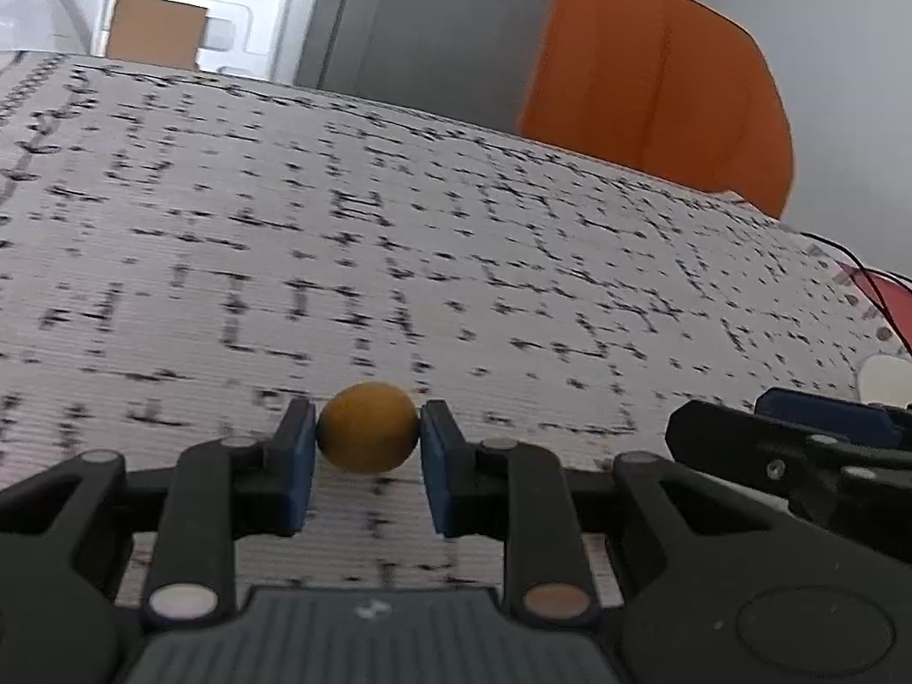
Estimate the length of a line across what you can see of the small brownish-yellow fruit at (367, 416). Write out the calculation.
Actual size ≈ 2.2 cm
Edge pixels: (367, 382), (367, 473)
Size in pixels = 473 − 382 = 91 px
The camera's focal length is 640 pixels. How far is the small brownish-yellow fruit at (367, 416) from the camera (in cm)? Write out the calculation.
Distance = focal length × actual size ÷ size in pixels = 640 × 2.2 ÷ 91 = 15.5 cm
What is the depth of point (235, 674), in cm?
4.8
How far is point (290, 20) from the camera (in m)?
1.533
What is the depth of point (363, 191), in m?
0.327
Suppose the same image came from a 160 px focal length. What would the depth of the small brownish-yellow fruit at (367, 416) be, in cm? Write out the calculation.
Distance = focal length × actual size ÷ size in pixels = 160 × 2.2 ÷ 91 = 3.9 cm
